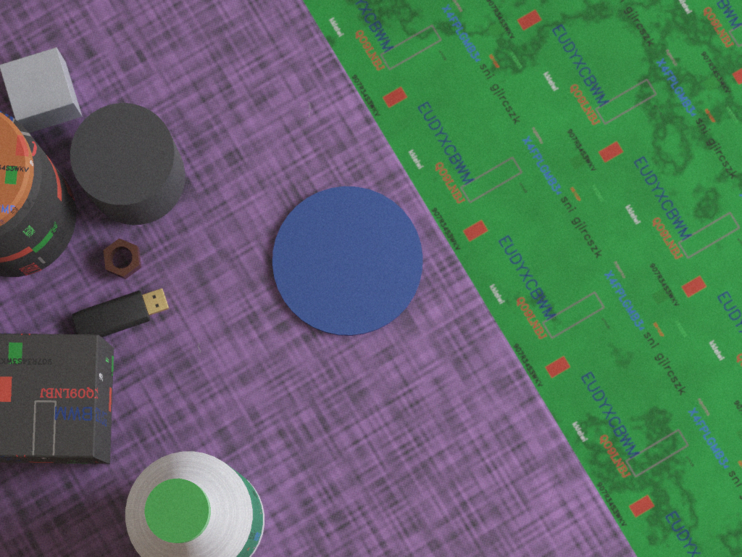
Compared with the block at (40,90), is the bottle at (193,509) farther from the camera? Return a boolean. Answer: False
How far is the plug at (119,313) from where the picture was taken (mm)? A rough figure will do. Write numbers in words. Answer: One thousand one hundred thirteen millimetres
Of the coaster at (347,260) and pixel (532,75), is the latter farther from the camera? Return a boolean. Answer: True
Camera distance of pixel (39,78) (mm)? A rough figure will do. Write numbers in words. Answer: One thousand one hundred seven millimetres
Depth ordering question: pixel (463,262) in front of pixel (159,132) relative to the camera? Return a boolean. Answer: False
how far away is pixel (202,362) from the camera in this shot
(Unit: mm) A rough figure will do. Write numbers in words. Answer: One thousand one hundred seventeen millimetres
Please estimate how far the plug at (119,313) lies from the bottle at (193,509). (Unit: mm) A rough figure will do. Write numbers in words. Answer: Two hundred seventeen millimetres
